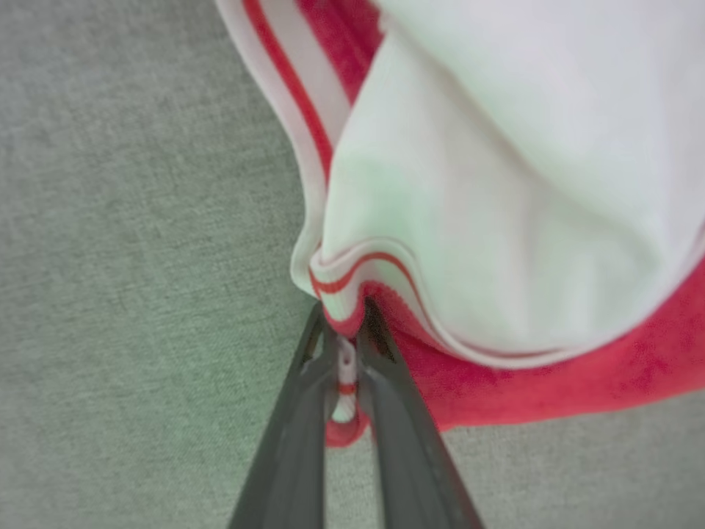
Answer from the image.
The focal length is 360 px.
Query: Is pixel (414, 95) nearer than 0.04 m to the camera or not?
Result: Nope
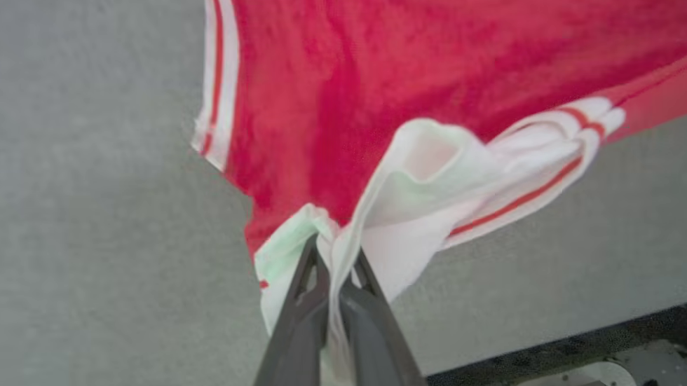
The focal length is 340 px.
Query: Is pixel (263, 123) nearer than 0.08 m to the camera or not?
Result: Nope
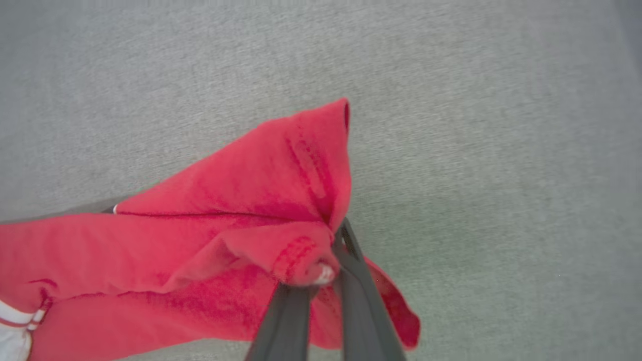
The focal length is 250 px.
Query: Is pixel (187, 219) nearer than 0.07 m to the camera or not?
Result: Nope
